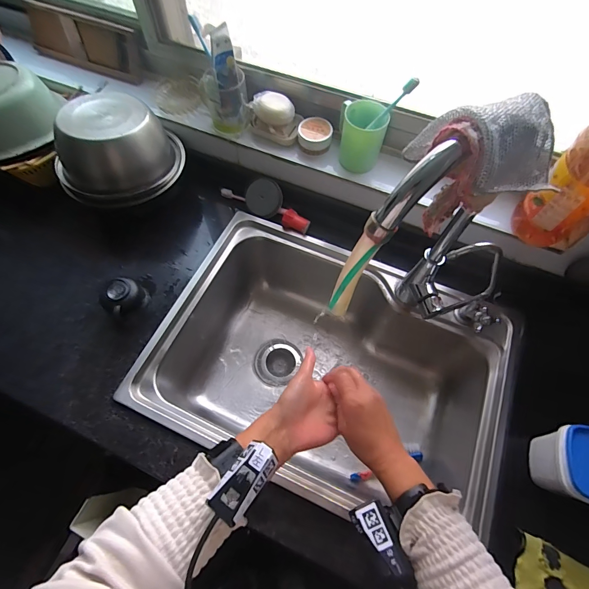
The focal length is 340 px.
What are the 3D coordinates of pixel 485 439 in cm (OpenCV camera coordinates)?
(31.5, 24.0, 55.9)

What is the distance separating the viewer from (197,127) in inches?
29.35

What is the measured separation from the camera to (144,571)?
275 millimetres

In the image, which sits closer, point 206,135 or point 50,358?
point 50,358

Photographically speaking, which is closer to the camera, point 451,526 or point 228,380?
point 451,526

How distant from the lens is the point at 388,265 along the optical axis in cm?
69.8

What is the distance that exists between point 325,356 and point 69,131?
2.250 feet

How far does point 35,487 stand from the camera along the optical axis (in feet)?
5.037

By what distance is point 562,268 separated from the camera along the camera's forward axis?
600 millimetres

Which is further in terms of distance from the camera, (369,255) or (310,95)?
(310,95)

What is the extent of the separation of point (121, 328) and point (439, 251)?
1.827 feet

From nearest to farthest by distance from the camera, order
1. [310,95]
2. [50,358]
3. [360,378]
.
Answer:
[360,378], [50,358], [310,95]

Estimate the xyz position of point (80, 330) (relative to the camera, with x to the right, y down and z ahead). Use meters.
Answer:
(-0.396, 0.066, 0.627)

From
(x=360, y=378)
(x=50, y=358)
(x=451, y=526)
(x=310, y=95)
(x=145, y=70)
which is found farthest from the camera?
(x=145, y=70)

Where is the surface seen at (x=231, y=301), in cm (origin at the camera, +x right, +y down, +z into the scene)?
(-16.0, 1.9, 85.6)

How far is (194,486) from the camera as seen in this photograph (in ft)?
1.078

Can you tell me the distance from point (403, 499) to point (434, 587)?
0.072m

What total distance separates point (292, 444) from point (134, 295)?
1.365 feet

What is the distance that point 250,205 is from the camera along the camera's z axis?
29.52 inches

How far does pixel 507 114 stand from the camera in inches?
10.67

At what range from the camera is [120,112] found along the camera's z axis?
0.643 meters

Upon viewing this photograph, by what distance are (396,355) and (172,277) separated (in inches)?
21.43

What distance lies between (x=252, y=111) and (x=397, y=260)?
1.398 feet
